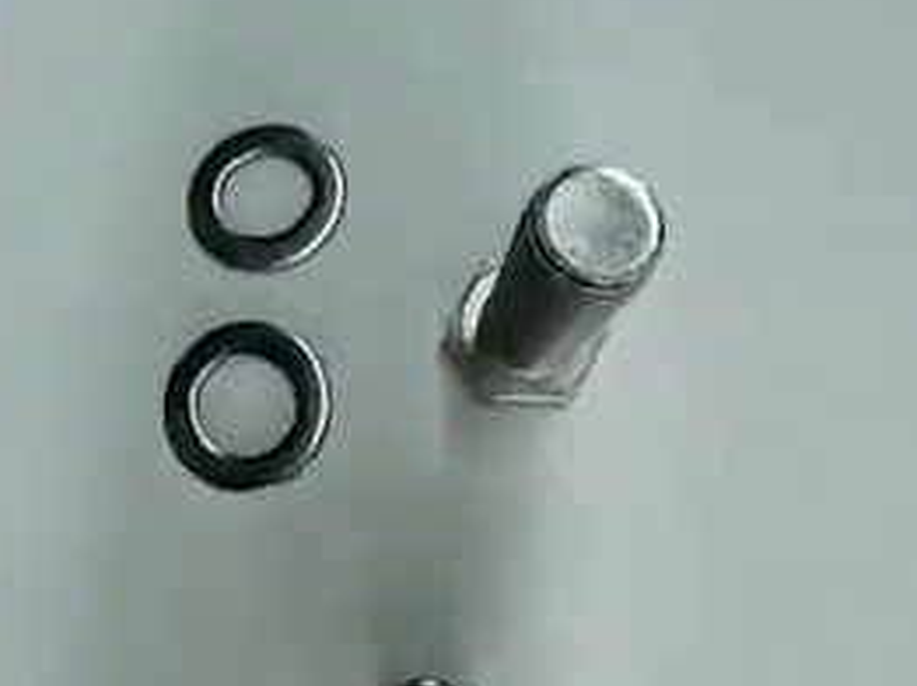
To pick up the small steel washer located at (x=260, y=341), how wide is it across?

35 millimeters

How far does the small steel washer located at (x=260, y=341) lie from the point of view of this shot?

153 millimeters

